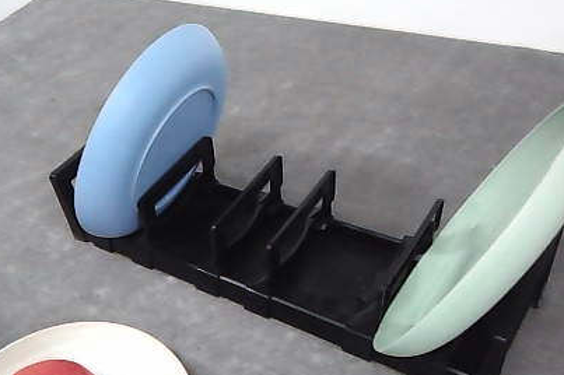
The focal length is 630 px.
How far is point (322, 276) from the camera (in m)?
0.54
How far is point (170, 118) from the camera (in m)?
0.49
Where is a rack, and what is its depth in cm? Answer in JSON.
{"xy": [305, 269], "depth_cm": 54.4}
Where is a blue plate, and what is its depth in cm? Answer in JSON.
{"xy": [165, 102], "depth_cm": 48.1}
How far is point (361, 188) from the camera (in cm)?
61.6
